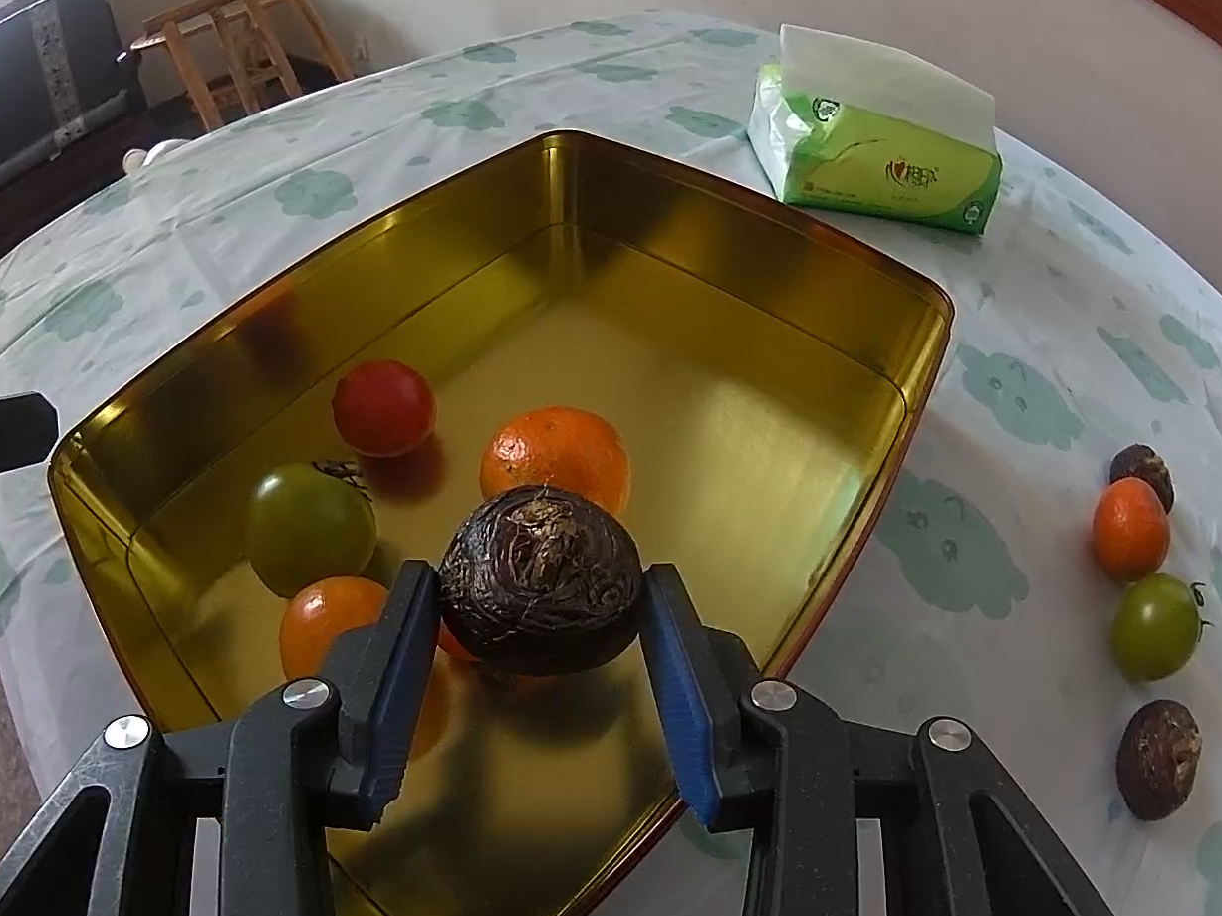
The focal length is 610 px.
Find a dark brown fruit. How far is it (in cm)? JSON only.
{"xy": [541, 577], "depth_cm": 10.4}
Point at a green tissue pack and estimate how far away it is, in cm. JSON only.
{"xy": [867, 127], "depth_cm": 24.8}
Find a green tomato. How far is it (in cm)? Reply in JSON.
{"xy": [309, 524], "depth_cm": 14.4}
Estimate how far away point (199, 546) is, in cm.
17.3
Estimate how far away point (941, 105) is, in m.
0.24
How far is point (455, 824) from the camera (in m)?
0.12
